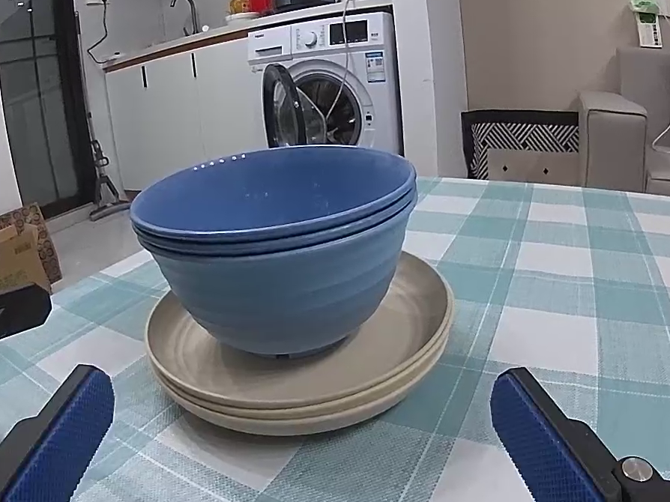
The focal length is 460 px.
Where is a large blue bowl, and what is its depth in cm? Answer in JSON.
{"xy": [295, 301], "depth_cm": 21.0}
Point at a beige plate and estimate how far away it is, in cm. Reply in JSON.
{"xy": [412, 318], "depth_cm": 28.5}
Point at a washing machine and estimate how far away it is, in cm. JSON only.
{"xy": [349, 78], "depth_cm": 153.4}
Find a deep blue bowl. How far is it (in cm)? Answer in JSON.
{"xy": [170, 247], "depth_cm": 20.2}
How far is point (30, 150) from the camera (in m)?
2.14
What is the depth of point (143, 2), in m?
2.50
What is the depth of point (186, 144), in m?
2.22
